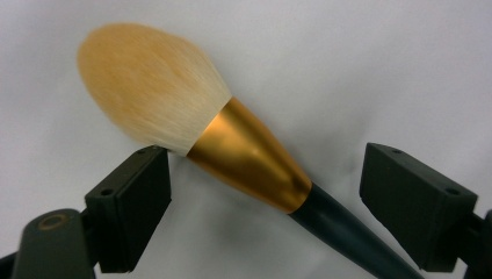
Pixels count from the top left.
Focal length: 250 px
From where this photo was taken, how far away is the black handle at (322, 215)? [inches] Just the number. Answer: 3.6
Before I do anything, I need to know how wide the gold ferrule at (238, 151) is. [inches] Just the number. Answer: 0.8
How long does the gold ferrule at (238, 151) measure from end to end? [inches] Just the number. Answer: 1.7
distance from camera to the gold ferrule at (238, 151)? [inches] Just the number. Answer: 3.3
